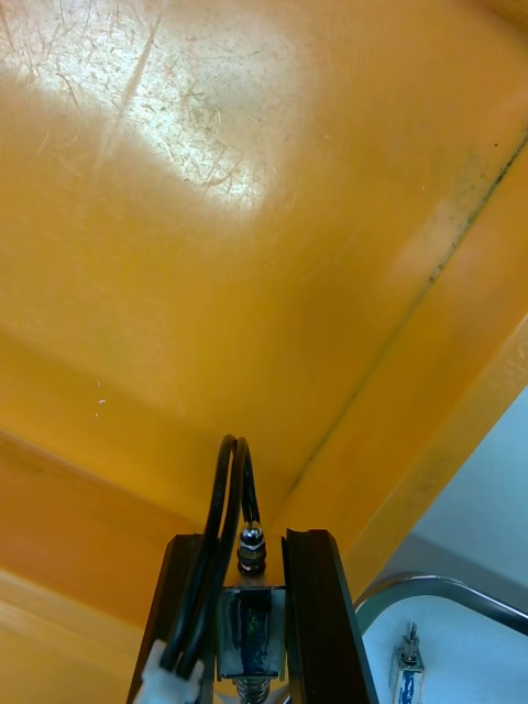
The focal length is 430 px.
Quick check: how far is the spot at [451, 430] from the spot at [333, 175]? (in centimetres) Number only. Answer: 11.3
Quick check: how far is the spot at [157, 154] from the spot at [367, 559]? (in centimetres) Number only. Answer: 18.2
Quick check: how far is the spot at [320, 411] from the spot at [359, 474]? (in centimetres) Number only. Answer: 4.5
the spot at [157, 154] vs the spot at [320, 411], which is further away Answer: spot at [320, 411]
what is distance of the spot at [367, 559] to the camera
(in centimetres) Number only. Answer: 15.9
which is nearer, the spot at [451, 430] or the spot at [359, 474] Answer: spot at [451, 430]
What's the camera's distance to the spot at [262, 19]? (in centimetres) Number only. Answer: 16.8
